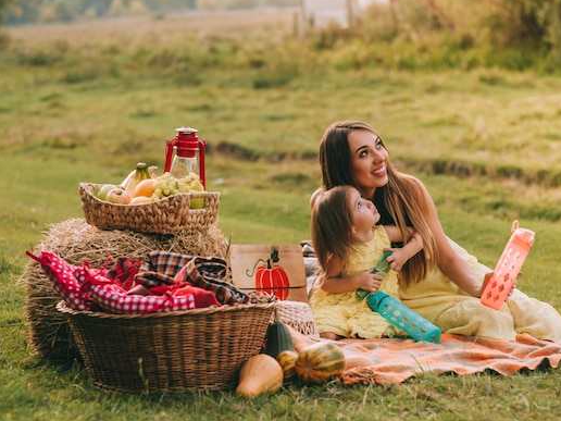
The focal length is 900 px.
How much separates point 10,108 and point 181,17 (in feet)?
76.9

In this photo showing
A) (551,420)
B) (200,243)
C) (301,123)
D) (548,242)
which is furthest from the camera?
(301,123)

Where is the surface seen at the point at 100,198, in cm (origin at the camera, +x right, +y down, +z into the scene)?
(-116, -8, 587)

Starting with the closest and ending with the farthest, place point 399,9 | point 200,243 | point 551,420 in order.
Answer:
point 551,420 → point 200,243 → point 399,9

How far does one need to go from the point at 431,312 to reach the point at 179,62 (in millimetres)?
20234

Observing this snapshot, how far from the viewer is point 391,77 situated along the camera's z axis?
21.2 m

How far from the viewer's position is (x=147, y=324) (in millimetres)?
4763

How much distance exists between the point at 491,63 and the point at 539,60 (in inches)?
47.8

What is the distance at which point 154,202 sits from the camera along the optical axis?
562 centimetres

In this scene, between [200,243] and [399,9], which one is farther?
[399,9]

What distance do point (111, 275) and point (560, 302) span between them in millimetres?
4185

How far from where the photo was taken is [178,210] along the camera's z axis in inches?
224

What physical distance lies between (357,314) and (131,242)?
1.66m

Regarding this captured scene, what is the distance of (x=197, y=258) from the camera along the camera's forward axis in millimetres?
5447

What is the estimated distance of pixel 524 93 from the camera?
18.3 meters

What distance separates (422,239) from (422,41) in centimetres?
1688

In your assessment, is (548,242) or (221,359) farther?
(548,242)

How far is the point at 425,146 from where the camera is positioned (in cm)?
1542

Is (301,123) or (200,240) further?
(301,123)

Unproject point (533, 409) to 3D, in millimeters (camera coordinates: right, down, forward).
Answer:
(1299, 1023, 4614)

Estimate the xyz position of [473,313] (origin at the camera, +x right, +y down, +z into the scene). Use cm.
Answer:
(133, 71, 620)

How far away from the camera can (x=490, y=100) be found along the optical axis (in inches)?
714

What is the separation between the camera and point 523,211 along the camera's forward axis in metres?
12.1
